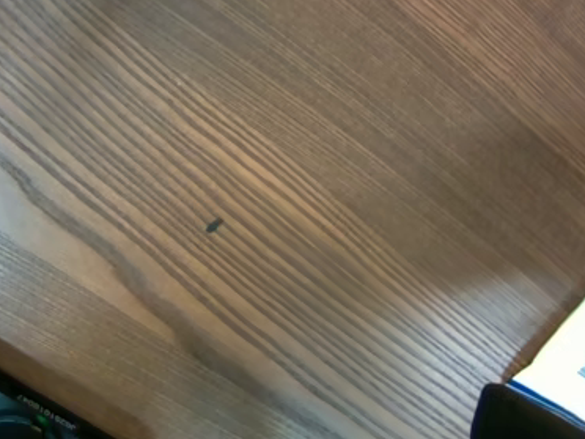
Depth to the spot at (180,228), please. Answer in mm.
335 millimeters.
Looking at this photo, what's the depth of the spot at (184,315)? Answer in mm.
347 millimeters.
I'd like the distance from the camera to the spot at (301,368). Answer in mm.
373 millimeters.
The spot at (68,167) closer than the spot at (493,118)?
Yes.
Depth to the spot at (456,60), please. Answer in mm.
356 millimeters.
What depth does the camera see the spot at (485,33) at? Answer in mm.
358 millimeters.
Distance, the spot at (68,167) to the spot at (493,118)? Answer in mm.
286 millimeters.
